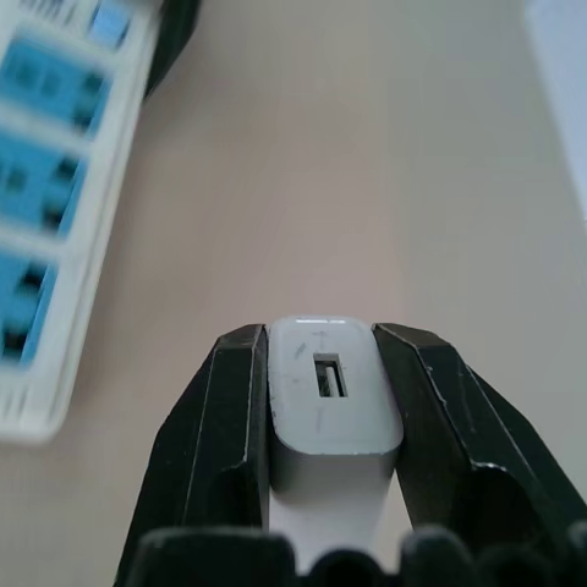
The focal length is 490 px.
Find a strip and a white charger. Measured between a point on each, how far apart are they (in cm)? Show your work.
Strip: at (1, 232), depth ≈ 15.5 cm
White charger: at (322, 393), depth ≈ 8.4 cm
Gap in the image plane ≈ 10.5 cm
Depth gap = 15.5 − 8.4 = 7.1 cm
Distance = √(gap in the image plane² + depth gap²) = √(10.5² + 7.1²) = 12.7 cm
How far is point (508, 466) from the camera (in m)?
0.060
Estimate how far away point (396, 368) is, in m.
0.082
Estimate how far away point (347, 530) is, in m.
0.091
